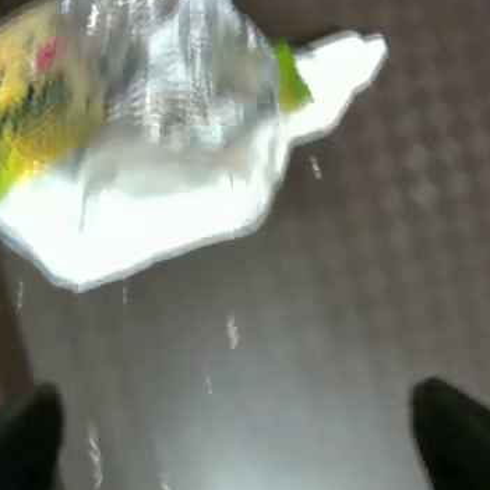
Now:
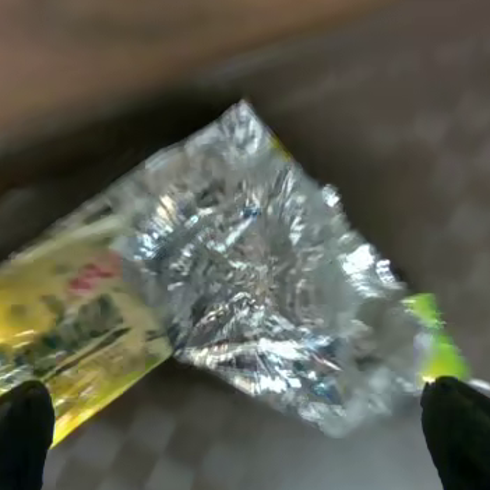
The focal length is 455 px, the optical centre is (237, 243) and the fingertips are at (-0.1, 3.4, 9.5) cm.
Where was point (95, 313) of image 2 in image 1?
[55, 82]
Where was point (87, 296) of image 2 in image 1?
[50, 65]
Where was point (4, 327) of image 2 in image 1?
out of view
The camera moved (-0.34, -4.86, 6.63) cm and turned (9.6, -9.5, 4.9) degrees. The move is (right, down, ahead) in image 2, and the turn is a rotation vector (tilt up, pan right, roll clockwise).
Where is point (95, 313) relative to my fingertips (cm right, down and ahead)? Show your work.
Match in image 1: (55, 82)
Lens distortion: small
Without the rotation = (55, 82) rotated by (-9.6, 9.5, -4.9) degrees = (135, 181)
Shift in y = 181 - 313 = -132 px
Pixels from centre = 181 - 243 = -62 px
Depth = (focal length * move down - pixels from centre * move ahead) / shift = (455 * (-4.86) - (-62) * 6.63) / (-132) = (-2211.3 - (-411.06)) / (-132) = -1800.24 / (-132) = 13.6 cm
Right of the camera = (x - centre x) * depth / focal length = (95 - 237) * 13.6 / 455 = -4.2 cm
Down from the camera = (y - centre y) * depth / focal length = (313 - 243) * 13.6 / 455 = 2.1 cm
Offset = (right, down, depth) - fingertips = (-4.2, 2.1, 13.6) - (-0.1, 3.4, 9.5) = (-4.1, -1.3, 4.1) cm
Between the fingers? no
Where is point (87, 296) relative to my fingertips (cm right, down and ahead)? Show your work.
Match in image 1: (50, 65)
Lens distortion: small
Without the rotation = (50, 65) rotated by (-9.6, 9.5, -4.9) degrees = (130, 167)
Shift in y = 167 - 296 = -129 px
Pixels from centre = 167 - 243 = -76 px
Depth = (focal length * move down - pixels from centre * move ahead) / shift = (455 * (-4.86) - (-76) * 6.63) / (-129) = (-2211.3 - (-503.88)) / (-129) = -1707.42 / (-129) = 13.2 cm
Right of the camera = (x - centre x) * depth / focal length = (87 - 237) * 13.2 / 455 = -4.4 cm
Down from the camera = (y - centre y) * depth / focal length = (296 - 243) * 13.2 / 455 = 1.5 cm
Offset = (right, down, depth) - fingertips = (-4.4, 1.5, 13.2) - (-0.1, 3.4, 9.5) = (-4.3, -1.9, 3.7) cm
Between the fingers? no
